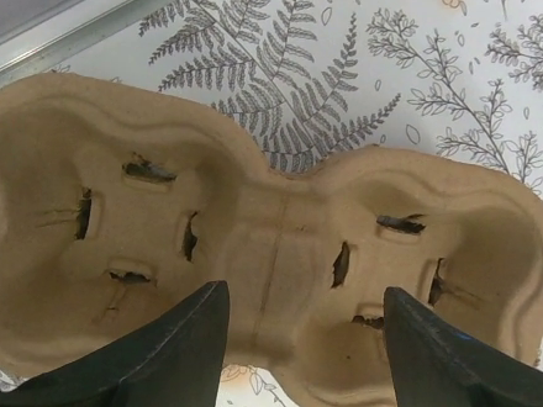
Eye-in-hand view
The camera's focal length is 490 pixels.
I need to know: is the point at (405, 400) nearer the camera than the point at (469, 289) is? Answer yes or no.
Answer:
Yes
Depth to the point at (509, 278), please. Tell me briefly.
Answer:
Around 17.9 cm.
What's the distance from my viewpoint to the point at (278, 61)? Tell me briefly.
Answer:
Close to 23.4 cm.
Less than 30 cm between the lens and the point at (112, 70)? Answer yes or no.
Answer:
Yes
